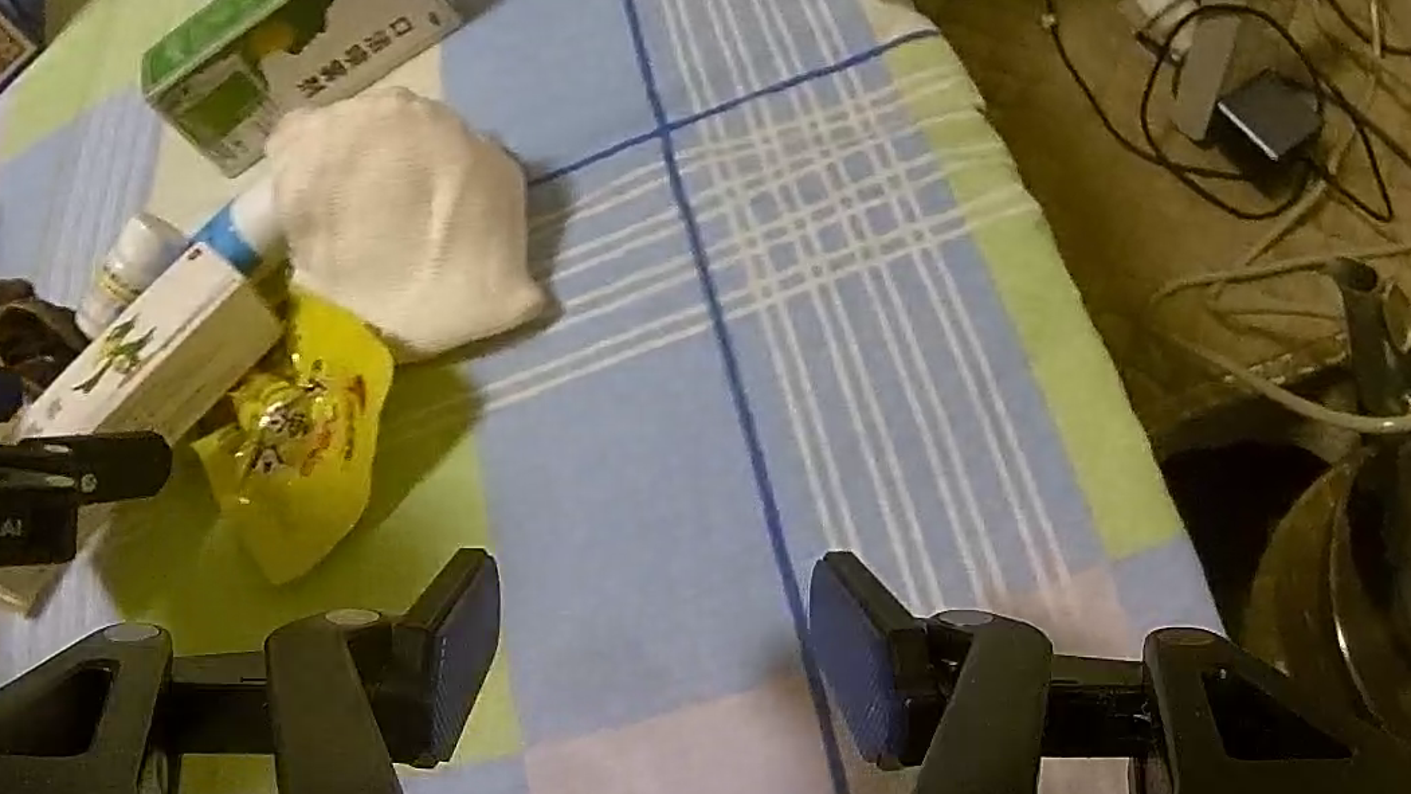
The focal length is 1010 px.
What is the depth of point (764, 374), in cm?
26.1
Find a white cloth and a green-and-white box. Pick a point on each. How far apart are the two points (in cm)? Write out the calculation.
White cloth: pixel (406, 212), depth ≈ 28.2 cm
Green-and-white box: pixel (324, 19), depth ≈ 34.1 cm
Offset in the image plane ≈ 9.4 cm
Depth offset = 34.1 − 28.2 = 5.9 cm
Distance = √(offset in the image plane² + depth offset²) = √(9.4² + 5.9²) = 11.1 cm
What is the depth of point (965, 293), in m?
0.252
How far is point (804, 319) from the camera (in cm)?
26.4
